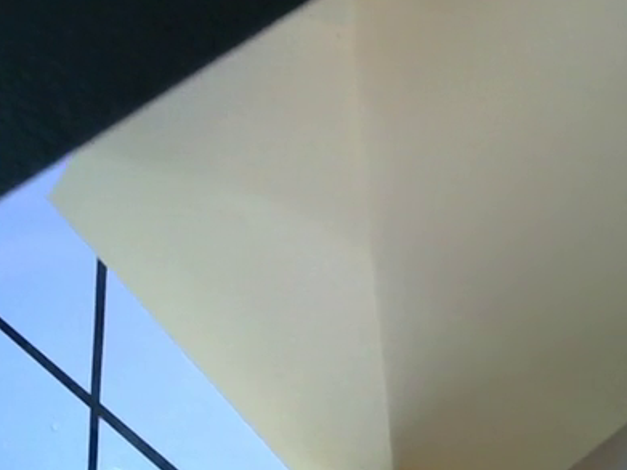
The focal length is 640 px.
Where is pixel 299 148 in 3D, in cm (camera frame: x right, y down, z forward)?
(-0.2, -1.3, 10.0)

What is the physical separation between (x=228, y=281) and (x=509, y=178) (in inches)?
2.23

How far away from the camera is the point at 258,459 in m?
0.12

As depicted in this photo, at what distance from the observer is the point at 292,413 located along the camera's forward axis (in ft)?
0.36

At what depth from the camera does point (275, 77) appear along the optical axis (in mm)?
101

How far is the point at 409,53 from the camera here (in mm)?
85

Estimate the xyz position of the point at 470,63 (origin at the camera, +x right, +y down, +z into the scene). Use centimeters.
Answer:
(2.0, -2.1, 8.0)

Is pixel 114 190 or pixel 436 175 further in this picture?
pixel 114 190

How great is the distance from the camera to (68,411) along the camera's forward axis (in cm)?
16.4

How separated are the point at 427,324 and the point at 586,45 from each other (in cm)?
4.1

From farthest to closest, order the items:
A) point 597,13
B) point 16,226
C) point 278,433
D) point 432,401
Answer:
1. point 16,226
2. point 278,433
3. point 432,401
4. point 597,13

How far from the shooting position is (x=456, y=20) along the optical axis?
8.0cm

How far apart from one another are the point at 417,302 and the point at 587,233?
0.086 feet

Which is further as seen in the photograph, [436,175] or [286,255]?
[286,255]

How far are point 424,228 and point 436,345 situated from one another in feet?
0.06

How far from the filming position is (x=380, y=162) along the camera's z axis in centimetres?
9.1

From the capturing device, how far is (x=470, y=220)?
0.272 ft

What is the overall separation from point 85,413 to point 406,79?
0.12m

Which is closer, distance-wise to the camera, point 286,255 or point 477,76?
point 477,76

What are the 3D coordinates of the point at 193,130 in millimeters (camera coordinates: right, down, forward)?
(-21, -18, 116)

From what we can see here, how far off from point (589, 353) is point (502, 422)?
1.6cm

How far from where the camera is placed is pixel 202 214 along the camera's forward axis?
0.12m

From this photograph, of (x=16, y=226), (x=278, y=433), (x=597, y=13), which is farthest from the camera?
(x=16, y=226)
